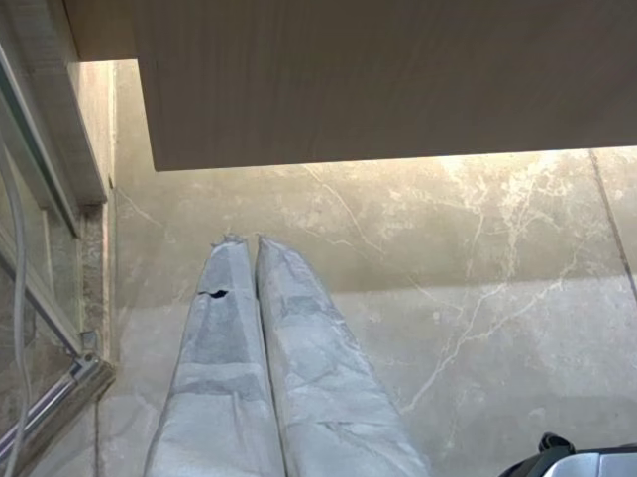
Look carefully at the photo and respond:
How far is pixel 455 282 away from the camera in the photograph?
739 millimetres

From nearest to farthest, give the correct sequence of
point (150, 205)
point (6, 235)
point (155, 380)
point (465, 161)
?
point (6, 235)
point (155, 380)
point (150, 205)
point (465, 161)

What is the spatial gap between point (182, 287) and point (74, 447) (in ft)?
0.67

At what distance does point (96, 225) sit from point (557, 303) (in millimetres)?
506

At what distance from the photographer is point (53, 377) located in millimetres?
563

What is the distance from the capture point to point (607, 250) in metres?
0.79

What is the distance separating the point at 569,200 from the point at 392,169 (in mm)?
204

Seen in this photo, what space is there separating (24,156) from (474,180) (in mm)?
524

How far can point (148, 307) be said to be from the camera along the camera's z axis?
0.66 m

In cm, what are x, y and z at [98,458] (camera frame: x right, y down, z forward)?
(-21.4, 21.5, 57.6)

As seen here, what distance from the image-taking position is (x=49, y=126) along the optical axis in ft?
1.71

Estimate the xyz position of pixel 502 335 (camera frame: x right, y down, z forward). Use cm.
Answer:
(19.0, 10.7, 72.1)

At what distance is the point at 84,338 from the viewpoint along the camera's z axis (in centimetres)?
58.1

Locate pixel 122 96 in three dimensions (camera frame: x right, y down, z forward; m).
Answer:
(-0.245, -0.177, 0.777)

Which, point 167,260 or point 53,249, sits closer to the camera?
point 53,249

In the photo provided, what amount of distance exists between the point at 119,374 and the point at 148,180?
235mm

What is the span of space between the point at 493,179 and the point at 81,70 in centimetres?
49.1

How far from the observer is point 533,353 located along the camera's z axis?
2.354 ft

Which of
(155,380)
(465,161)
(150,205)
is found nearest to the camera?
(155,380)

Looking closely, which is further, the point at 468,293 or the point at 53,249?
the point at 468,293

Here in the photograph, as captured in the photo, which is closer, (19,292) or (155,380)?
(19,292)

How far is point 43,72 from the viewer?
1.535 feet

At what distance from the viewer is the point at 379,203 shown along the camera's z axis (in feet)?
2.52
